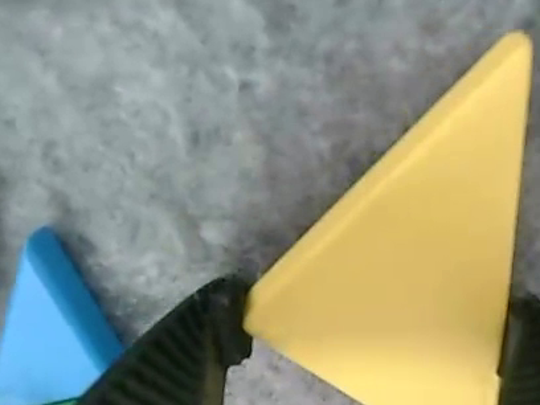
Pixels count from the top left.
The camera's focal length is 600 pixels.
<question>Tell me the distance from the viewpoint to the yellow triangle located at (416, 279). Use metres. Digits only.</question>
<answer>0.10</answer>
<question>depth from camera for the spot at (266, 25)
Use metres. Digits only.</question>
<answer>0.09</answer>
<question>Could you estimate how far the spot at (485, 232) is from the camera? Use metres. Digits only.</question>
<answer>0.10</answer>
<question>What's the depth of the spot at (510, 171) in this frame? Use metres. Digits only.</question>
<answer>0.09</answer>
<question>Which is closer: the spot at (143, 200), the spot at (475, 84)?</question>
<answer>spot at (475, 84)</answer>
